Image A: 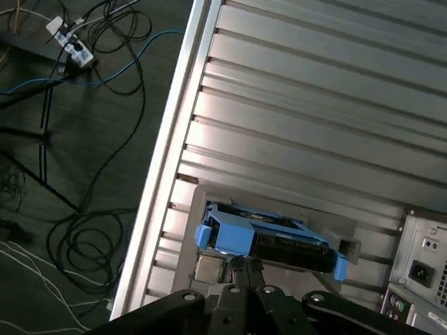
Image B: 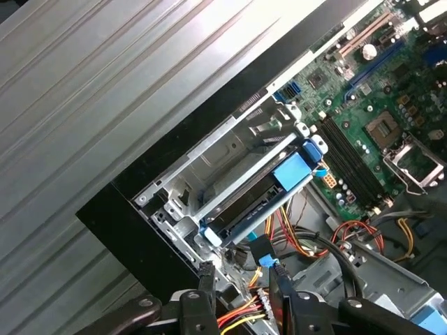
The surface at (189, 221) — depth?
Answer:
Estimated at 0.223 m.
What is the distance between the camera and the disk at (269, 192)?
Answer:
About 0.226 m.
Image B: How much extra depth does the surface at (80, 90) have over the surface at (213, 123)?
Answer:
Around 0.153 m deeper.
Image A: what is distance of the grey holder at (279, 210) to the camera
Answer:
It's roughly 0.357 m from the lens.
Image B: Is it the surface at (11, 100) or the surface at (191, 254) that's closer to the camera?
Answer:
The surface at (191, 254).
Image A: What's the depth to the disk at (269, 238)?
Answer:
I'd say 0.212 m.
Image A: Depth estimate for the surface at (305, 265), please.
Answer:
0.212 m or so.
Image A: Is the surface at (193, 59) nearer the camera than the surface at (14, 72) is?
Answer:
yes
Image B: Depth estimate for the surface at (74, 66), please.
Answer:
Maybe 0.346 m.
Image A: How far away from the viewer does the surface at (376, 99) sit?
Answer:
The depth is 0.369 m.
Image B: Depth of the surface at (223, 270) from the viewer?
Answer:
The surface at (223, 270) sits about 0.226 m away.
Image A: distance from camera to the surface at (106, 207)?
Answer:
Estimated at 1.199 m.
